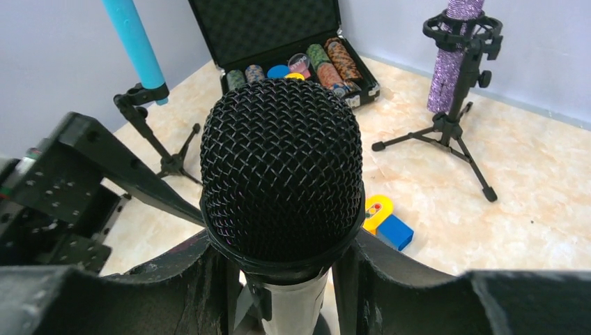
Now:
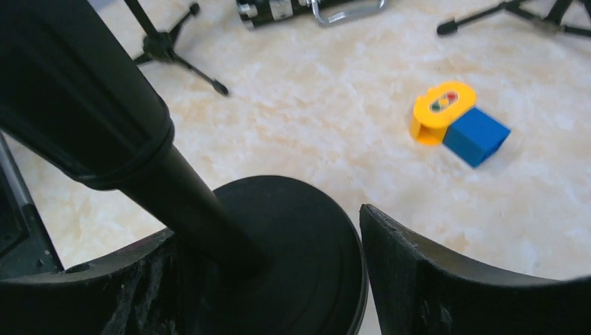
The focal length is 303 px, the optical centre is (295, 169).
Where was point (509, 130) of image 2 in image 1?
[413, 230]
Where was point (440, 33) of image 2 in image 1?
[373, 149]
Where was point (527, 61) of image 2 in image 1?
[431, 171]
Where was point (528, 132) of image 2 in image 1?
[431, 225]
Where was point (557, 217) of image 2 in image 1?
hidden
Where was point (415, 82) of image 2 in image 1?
hidden
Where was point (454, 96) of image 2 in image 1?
[379, 206]
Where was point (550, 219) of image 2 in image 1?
hidden
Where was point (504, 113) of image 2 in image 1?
[416, 211]
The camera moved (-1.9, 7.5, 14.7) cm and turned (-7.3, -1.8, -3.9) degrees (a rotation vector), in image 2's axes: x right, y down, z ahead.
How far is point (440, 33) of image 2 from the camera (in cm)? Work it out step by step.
In image 1: (373, 149)
Lens distortion: small
Corrected for the turn = (373, 149) rotated by (7.3, 1.8, 3.9) degrees = (387, 115)
Shift in y = 115 − 33 = 82 px
Pixels from centre = 115 − 169 = -54 px
Depth = (focal length × move down − pixels from centre × move ahead) / shift = (303 × 7.5 − (-54) × 14.7) / 82 = (2272.5 − (-793.8)) / 82 = 3066.3 / 82 = 37.4 cm
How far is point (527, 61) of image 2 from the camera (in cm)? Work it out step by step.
In image 1: (431, 171)
Lens distortion: small
Corrected for the turn = (431, 171) rotated by (7.3, 1.8, 3.9) degrees = (444, 142)
Shift in x = 444 − 527 = -83 px
Pixels from centre = 444 − 295 = 149 px
Depth = (focal length × move right − pixels from centre × move ahead) / shift = (303 × (-1.9) − 149 × 14.7) / (-83) = (-575.7 − 2190.3) / (-83) = -2766 / (-83) = 33.3 cm
